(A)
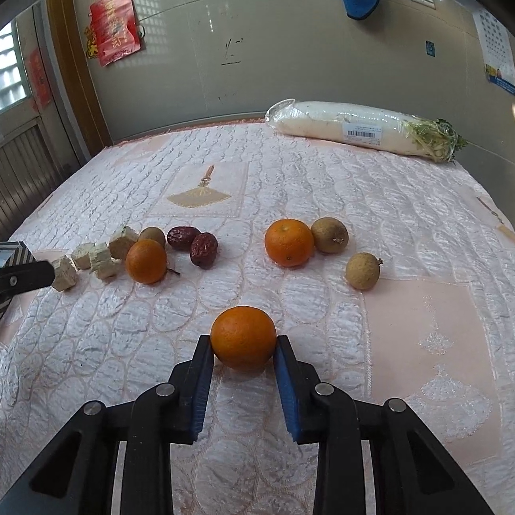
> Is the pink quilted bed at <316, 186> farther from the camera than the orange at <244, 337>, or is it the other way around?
The pink quilted bed.
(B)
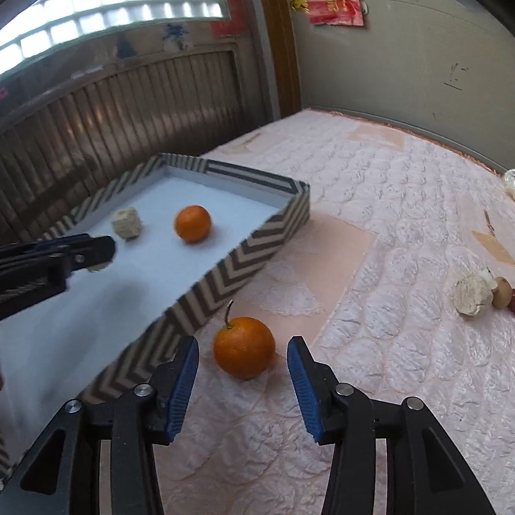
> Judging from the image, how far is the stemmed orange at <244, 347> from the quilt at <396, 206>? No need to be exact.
Approx. 0.21 m.
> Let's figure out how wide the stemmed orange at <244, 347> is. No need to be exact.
Approx. 0.03 m.
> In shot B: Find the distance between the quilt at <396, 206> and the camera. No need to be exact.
Approx. 0.20 m.
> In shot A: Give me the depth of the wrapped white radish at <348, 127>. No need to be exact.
Approx. 0.28 m.
